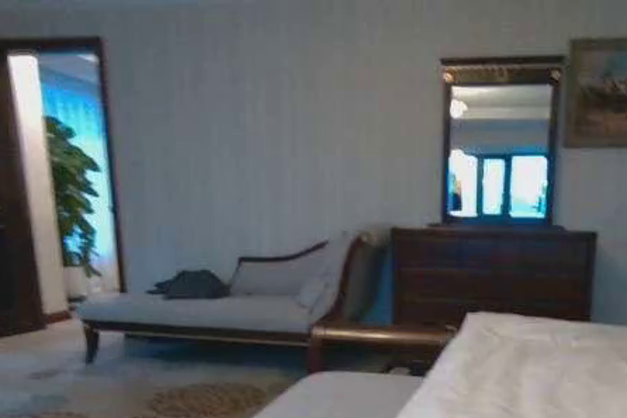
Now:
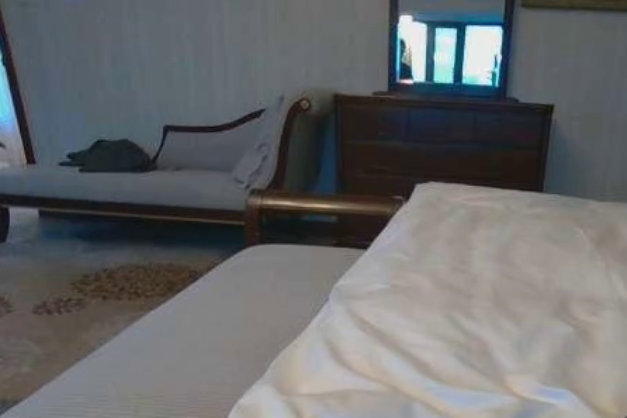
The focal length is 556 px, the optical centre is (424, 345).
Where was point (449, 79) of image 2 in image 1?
[497, 210]
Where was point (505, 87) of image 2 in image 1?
[551, 216]
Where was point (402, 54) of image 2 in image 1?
[453, 186]
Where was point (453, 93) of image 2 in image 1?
[501, 224]
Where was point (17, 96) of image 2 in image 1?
[118, 234]
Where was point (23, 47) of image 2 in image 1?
[129, 196]
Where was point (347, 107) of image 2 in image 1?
[404, 238]
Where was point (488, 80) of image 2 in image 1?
[535, 210]
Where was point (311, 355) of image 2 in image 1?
out of view
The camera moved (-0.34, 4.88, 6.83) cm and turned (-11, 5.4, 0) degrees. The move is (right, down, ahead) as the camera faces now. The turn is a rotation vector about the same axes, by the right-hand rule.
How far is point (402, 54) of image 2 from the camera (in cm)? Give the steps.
Match in image 1: (453, 186)
Lens distortion: small
With the camera's turn undone = (453, 186) rotated by (11, -5.4, 0) degrees = (401, 62)
Parallax in y = 62 − 54 = 8 px, too small to triangulate
Depth ≈ 315.2 cm
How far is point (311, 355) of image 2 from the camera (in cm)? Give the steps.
Match in image 1: out of view, so can't triangulate
Depth ≈ 58.9 cm
